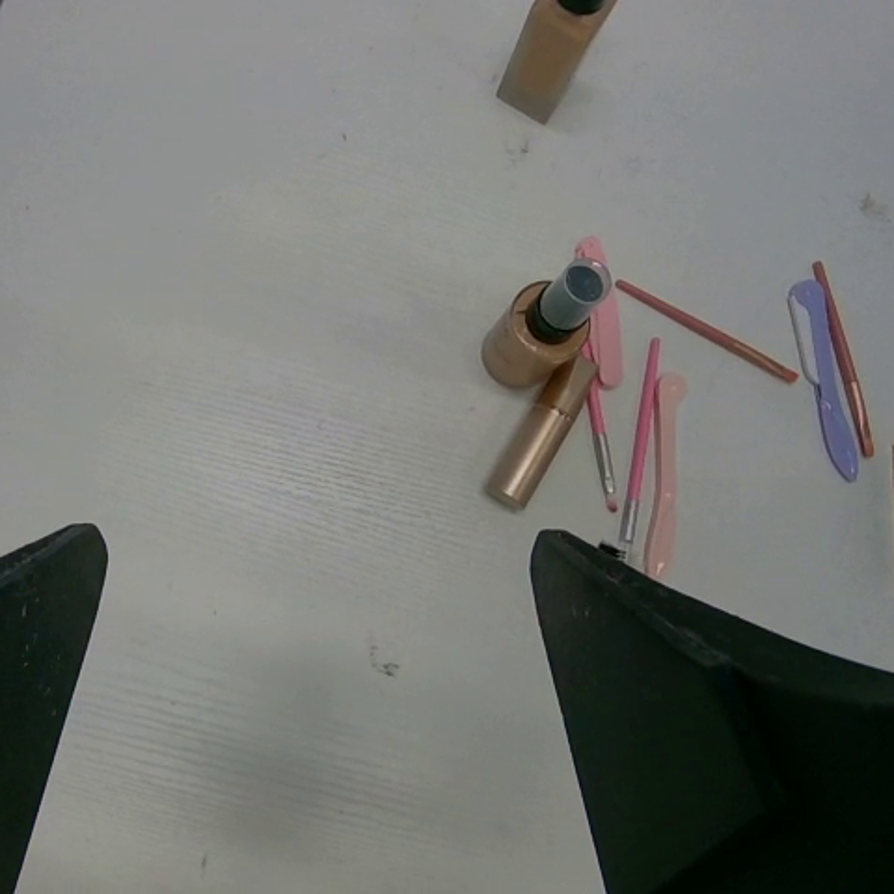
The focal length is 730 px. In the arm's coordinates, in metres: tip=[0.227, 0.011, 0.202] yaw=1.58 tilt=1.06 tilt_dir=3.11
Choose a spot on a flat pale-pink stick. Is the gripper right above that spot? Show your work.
Flat pale-pink stick: at (663, 481)
Going straight down, the gripper lands at: (305, 569)
Error right in the image ≈ 0.174 m
Error up in the image ≈ 0.043 m
Image right, in the arm's axes = (cos(yaw), sin(yaw)) = (cos(1.58), sin(1.58)) = (-0.009, 1.000)
Image up, in the arm's axes = (-sin(yaw), cos(yaw)) = (-1.000, -0.009)
Move = error right × image right + error up × image up = 0.174 × (-0.009, 1.000) + 0.043 × (-1.000, -0.009) = (-0.045, 0.174) m
Target = tip + move = (0.227, 0.011) + (-0.045, 0.174) = (0.182, 0.185) m
Distance to move = √((-0.045)² + 0.174²) = 0.180 m
Lined up (within 0.02 m)? 0.180 ≥ 0.02, so no
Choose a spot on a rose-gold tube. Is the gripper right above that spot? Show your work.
Rose-gold tube: at (535, 444)
Going straight down, the gripper lands at: (305, 569)
Error right in the image ≈ 0.106 m
Error up in the image ≈ 0.057 m
Image right, in the arm's axes = (cos(yaw), sin(yaw)) = (cos(1.58), sin(1.58)) = (-0.009, 1.000)
Image up, in the arm's axes = (-sin(yaw), cos(yaw)) = (-1.000, -0.009)
Move = error right × image right + error up × image up = 0.106 × (-0.009, 1.000) + 0.057 × (-1.000, -0.009) = (-0.058, 0.105) m
Target = tip + move = (0.227, 0.011) + (-0.058, 0.105) = (0.169, 0.116) m
Distance to move = √((-0.058)² + 0.105²) = 0.120 m
Lined up (within 0.02 m)? 0.120 ≥ 0.02, so no
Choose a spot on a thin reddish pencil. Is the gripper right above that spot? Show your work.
Thin reddish pencil: at (706, 332)
Going straight down, the gripper lands at: (305, 569)
Error right in the image ≈ 0.201 m
Error up in the image ≈ 0.119 m
Image right, in the arm's axes = (cos(yaw), sin(yaw)) = (cos(1.58), sin(1.58)) = (-0.009, 1.000)
Image up, in the arm's axes = (-sin(yaw), cos(yaw)) = (-1.000, -0.009)
Move = error right × image right + error up × image up = 0.201 × (-0.009, 1.000) + 0.119 × (-1.000, -0.009) = (-0.121, 0.200) m
Target = tip + move = (0.227, 0.011) + (-0.121, 0.200) = (0.106, 0.211) m
Distance to move = √((-0.121)² + 0.200²) = 0.234 m
Lined up (within 0.02 m)? 0.234 ≥ 0.02, so no
